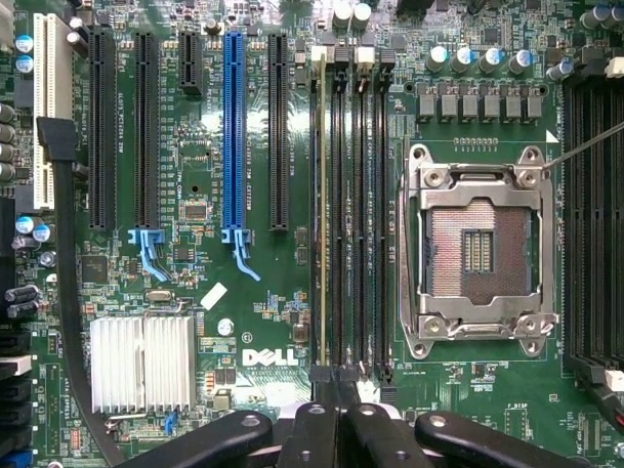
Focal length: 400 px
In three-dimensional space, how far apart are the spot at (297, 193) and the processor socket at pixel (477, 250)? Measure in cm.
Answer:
9.1 cm.
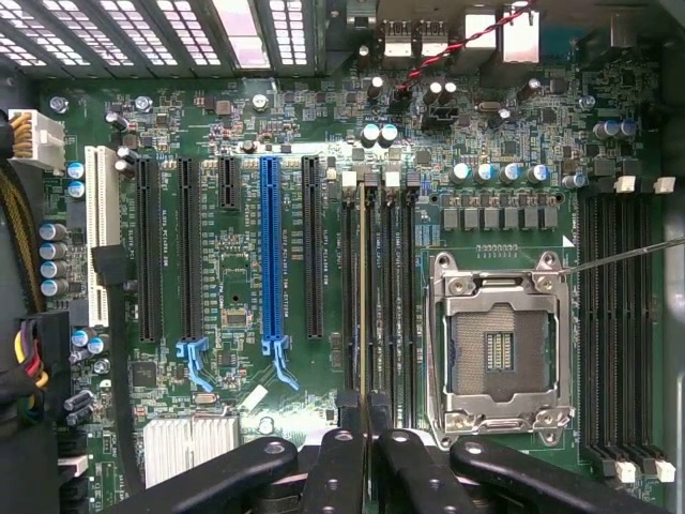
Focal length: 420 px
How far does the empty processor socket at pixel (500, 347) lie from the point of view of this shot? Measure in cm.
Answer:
21.8 cm.
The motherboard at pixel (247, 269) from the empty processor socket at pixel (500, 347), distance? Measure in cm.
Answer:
13.6 cm.
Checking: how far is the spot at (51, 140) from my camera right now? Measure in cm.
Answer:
19.4 cm.
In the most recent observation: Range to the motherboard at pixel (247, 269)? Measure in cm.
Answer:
21.4 cm.
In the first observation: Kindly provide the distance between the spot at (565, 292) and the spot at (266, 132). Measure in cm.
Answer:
16.5 cm.
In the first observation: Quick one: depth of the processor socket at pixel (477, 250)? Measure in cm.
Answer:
19.3 cm.
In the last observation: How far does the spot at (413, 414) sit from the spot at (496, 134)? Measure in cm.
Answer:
15.1 cm.
